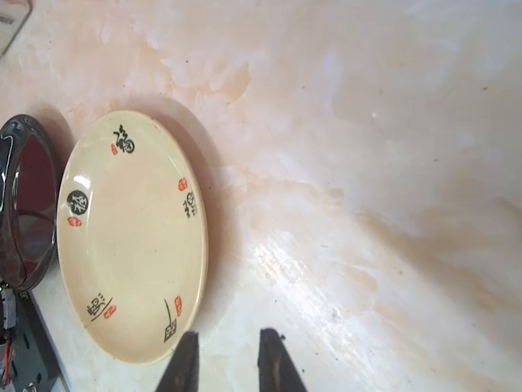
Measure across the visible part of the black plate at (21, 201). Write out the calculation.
Real size ≈ 14.7 cm
Opposite edges: (9, 284), (35, 119)
Apparent size = √((35 - 9)² + (284 - 119)²) = 167 px
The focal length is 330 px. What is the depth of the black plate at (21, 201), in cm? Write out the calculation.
Distance = focal length · real size / apparent size = 330 · 14.7 / 167 = 29.0 cm
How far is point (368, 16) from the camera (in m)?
0.141
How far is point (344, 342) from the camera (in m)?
0.144
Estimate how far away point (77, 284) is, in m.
0.250
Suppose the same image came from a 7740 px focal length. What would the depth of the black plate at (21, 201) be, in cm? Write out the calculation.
Distance = focal length · real size / apparent size = 7740 · 14.7 / 167 = 681.3 cm
